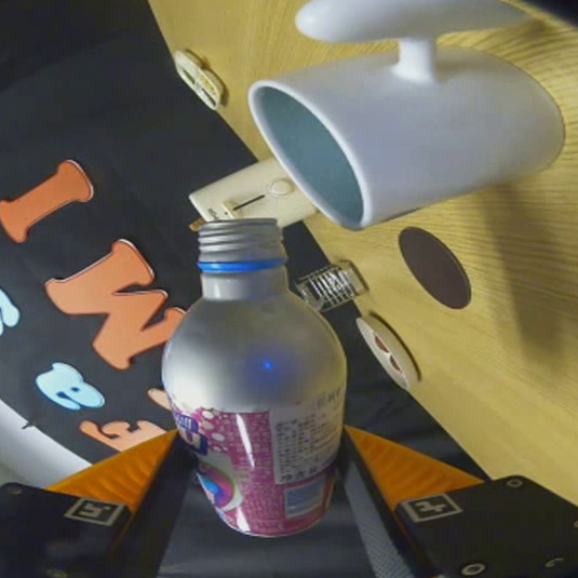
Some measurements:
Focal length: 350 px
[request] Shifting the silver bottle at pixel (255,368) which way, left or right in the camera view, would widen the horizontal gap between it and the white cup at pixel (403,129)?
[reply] left
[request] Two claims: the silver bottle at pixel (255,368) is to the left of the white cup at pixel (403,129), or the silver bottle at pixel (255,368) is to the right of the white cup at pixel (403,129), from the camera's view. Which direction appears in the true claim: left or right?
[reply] left
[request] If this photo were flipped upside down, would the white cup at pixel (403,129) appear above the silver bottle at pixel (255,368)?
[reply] no
